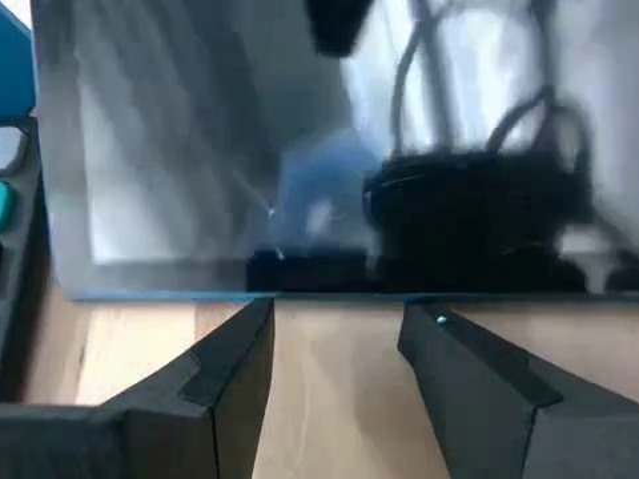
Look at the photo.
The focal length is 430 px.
In terms of distance to the camera, which is greater: the point at x=575, y=184 or the point at x=43, y=107? -> The point at x=43, y=107 is deeper.
What's the camera's distance to the point at x=364, y=47, in inches? -> About 4.0 in from the camera.
What depth would a depth sensor at the camera report for the point at x=312, y=35, in inches? -> Somewhere near 4.1 in.
the camera and the point at x=188, y=161 more than 10 in apart? (yes/no) -> No.
How far does the point at x=314, y=100 lie from the point of view of this shot, in inches? -> The camera is 4.2 in from the point at x=314, y=100.
Checking: how far is the point at x=457, y=100 from my camera right now, in inches? -> It's roughly 4.0 in from the lens.
